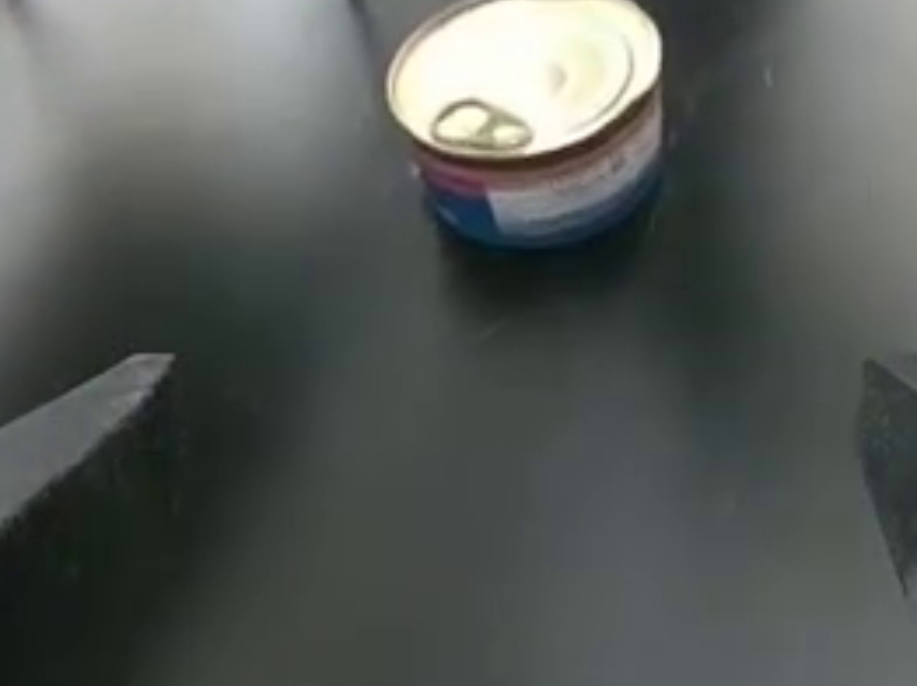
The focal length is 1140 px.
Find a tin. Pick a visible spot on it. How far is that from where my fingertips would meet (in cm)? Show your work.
Where the fingertips would meet: pixel (528, 401), depth: about 11.0 cm
Tin: pixel (526, 71), depth: about 35.1 cm
Ahead = object depth - fingertip depth = 35.1 - 11.0 = 24.1 cm
Right of the fingertips: about 2.2 cm
Down from the fingertips: about -6.0 cm
Distance = sqrt(ahead^2 + right^2 + down^2) = sqrt(24.1^2 + 2.2^2 + (-6.0)^2) = 24.9 cm
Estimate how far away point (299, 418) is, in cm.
32.9
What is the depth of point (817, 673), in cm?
24.6
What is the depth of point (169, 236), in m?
0.40
